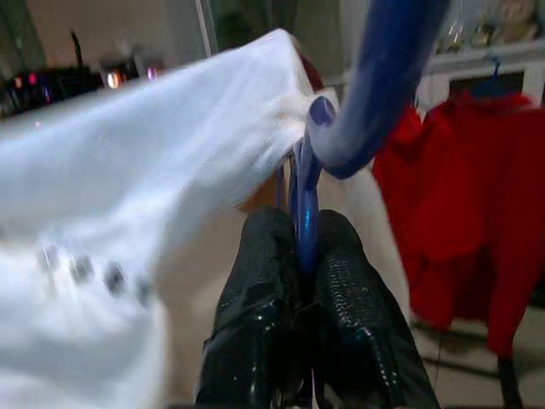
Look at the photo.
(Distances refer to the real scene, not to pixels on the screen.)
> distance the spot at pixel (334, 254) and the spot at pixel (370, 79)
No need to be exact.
3 cm.
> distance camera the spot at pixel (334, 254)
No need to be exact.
7 cm.
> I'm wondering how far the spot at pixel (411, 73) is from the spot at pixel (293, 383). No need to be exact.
6 cm.
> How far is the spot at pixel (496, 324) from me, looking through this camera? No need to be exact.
88 cm.
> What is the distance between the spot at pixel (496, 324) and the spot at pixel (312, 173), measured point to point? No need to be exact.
104 cm.
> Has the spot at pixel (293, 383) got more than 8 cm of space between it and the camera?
No.
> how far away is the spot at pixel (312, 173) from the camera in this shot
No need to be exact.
8 cm.
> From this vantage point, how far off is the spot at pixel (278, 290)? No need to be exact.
6 cm.
